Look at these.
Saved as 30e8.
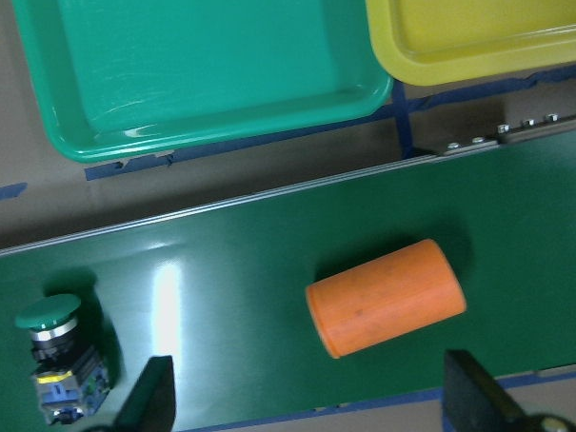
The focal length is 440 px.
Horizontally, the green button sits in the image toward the left.
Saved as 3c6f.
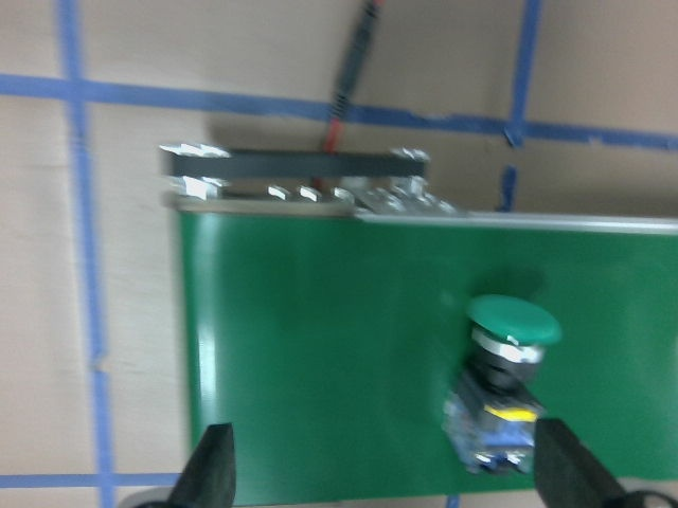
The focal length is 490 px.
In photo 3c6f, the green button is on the right.
